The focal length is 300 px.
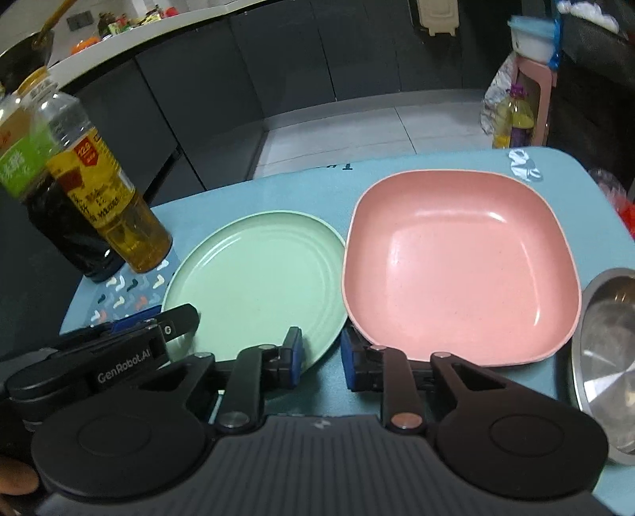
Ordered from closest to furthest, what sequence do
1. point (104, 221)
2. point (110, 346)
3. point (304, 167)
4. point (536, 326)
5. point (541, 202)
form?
1. point (110, 346)
2. point (536, 326)
3. point (541, 202)
4. point (104, 221)
5. point (304, 167)

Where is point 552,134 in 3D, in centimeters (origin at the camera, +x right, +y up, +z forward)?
(82.2, 45.7, 72.5)

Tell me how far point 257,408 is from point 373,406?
0.104 m

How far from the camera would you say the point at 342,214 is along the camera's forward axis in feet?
0.784

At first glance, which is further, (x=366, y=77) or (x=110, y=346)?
(x=366, y=77)

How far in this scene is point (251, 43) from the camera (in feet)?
3.664

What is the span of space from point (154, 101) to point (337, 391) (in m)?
0.796

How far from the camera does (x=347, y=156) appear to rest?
4.001 ft

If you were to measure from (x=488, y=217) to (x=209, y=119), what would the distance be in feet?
3.231

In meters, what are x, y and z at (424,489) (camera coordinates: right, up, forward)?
(0.017, -0.037, 0.036)

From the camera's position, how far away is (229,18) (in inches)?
39.24

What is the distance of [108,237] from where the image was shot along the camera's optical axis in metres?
0.220

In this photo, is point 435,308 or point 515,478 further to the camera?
point 435,308

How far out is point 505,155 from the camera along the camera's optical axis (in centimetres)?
24.0

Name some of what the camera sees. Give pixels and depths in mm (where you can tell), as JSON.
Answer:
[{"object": "square pink bowl", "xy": [460, 262], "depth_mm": 183}, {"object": "steel bowl", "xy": [607, 357]}]

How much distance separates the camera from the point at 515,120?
0.803 m

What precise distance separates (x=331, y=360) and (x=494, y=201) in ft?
0.527

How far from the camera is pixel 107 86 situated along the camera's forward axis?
16.70 inches
